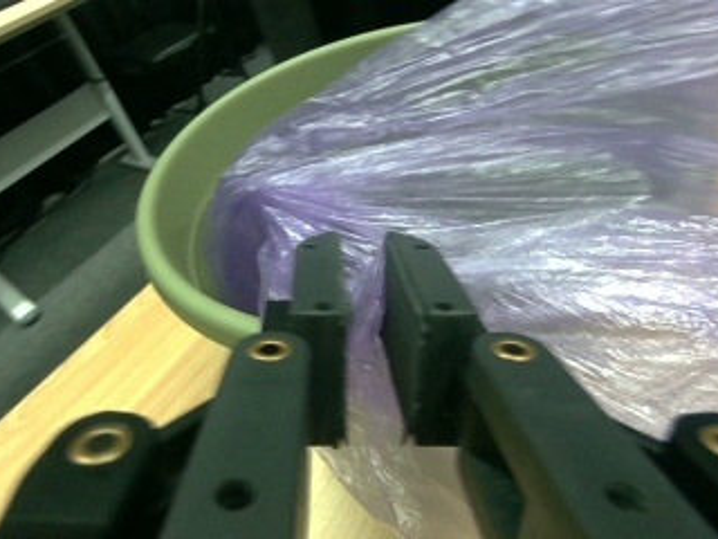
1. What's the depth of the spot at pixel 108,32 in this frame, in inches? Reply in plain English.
From the lens, the spot at pixel 108,32 is about 74.7 inches away.
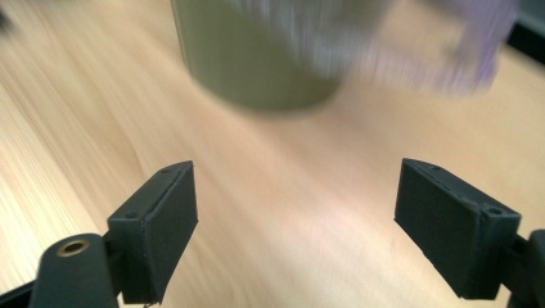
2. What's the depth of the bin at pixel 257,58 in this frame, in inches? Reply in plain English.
From the lens, the bin at pixel 257,58 is about 7.8 inches away.
